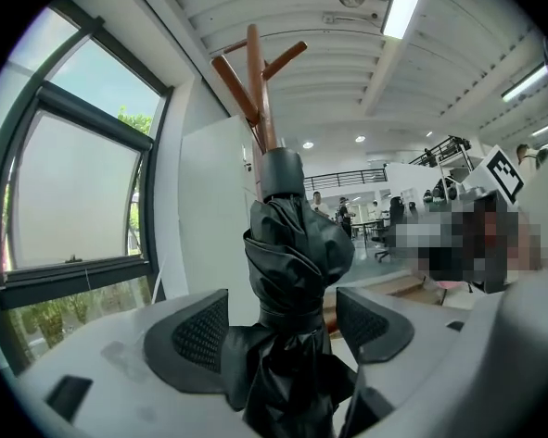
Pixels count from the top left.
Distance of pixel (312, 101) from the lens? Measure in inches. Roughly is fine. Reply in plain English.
The depth of pixel (312, 101) is 64 in.

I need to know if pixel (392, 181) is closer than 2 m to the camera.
nope

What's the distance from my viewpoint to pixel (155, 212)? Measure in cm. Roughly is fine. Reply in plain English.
The range from the camera to pixel (155, 212) is 77 cm.

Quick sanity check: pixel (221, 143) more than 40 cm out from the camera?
yep

